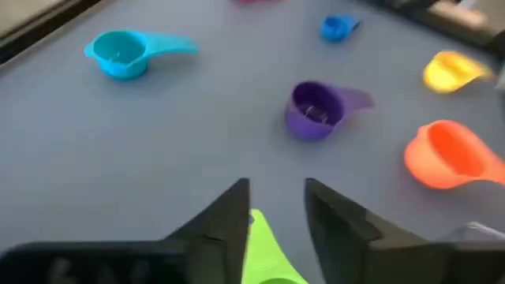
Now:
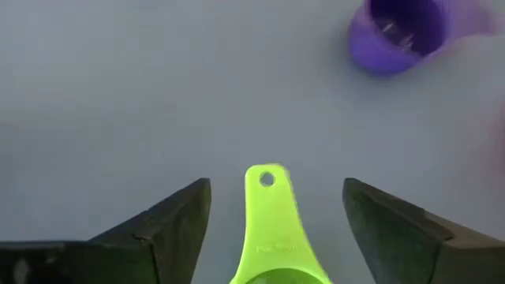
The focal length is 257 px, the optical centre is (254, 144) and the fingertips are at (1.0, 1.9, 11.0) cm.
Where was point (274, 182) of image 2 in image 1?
[254, 220]
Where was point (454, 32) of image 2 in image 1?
[348, 109]
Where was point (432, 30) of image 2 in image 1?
[335, 108]
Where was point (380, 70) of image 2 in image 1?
[311, 137]
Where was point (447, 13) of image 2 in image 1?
[340, 99]
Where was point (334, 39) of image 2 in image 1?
[277, 120]
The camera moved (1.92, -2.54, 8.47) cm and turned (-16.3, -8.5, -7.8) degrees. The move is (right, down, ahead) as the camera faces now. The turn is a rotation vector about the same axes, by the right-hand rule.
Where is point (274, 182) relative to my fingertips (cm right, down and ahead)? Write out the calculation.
Same point in image 1: (254, 220)
Lens distortion: small
With the camera's turn undone = (254, 220) rotated by (16.3, 8.5, 7.8) degrees = (287, 147)
Disparity in y = 147 - 182 = -35 px
Pixels from centre = 147 - 144 = 3 px
Depth = (focal length · move down - pixels from centre · move ahead) / disparity = (257 · (-2.54) - 3 · 8.47) / (-35) = (-652.78 - 25.41) / (-35) = -678.19 / (-35) = 19.4 cm
Right of the camera = (x - centre x) · depth / focal length = (274 - 254) · 19.4 / 257 = 1.5 cm
Down from the camera = (y - centre y) · depth / focal length = (182 - 144) · 19.4 / 257 = 2.9 cm
From the fingertips = (right, down, depth) - fingertips = (1.5, 2.9, 19.4) - (1.0, 1.9, 11.0) = (0.5, 1.0, 8.4) cm
Between the fingers? no
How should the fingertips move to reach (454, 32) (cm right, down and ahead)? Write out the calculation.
Same point in image 1: (348, 109)
Lens distortion: small, but the point shifts too little to triangulate reliably
Depth by eye ≈ 20.2 cm
Right of the camera ≈ 16.0 cm
Down from the camera ≈ -8.9 cm
From the fingertips = (right, down, depth) - fingertips = (16.0, -8.9, 20.2) - (1.0, 1.9, 11.0) = (15.0, -10.8, 9.2) cm
Between the fingers? no
